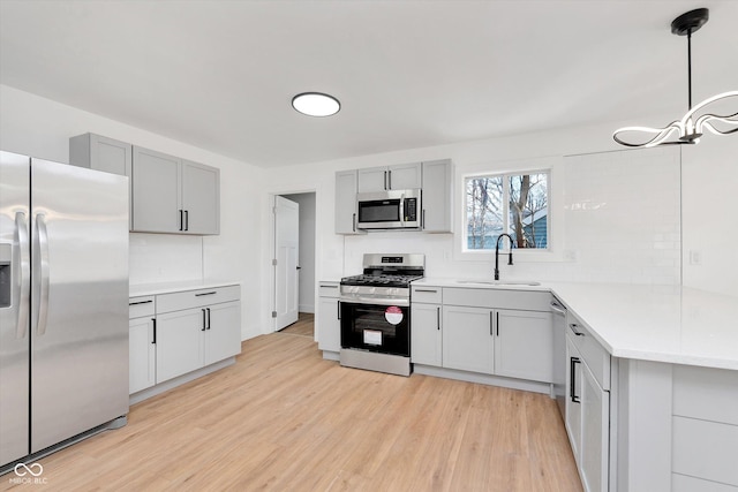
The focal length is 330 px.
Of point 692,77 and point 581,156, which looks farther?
point 581,156

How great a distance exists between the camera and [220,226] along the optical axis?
4012 millimetres

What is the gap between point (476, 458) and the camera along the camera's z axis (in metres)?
1.91

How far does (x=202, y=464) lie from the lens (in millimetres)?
1857

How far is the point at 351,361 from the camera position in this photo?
3.38 m

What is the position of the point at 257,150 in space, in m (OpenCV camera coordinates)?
(-1.30, -1.12, 3.82)

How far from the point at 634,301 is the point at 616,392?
40.4 inches

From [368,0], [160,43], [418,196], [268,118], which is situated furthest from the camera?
[418,196]

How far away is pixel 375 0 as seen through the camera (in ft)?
5.02

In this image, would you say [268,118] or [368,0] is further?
[268,118]

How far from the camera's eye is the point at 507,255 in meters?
3.35

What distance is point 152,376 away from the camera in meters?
2.64

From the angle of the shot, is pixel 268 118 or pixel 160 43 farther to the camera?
pixel 268 118

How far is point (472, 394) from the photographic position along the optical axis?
2.77 metres

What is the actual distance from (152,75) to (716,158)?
4174 mm

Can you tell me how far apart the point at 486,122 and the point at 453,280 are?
1549mm

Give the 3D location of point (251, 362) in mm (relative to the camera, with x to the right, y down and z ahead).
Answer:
(-1258, 1252, 3506)

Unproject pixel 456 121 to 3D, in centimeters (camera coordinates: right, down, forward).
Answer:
(80, -114, 298)

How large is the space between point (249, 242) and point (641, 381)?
14.0ft

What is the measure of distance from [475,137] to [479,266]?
1357 mm

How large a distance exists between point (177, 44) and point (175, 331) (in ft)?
7.24

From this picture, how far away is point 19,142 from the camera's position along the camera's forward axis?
2377mm

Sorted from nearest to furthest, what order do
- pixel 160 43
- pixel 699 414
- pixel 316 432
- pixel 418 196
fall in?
pixel 699 414 → pixel 160 43 → pixel 316 432 → pixel 418 196
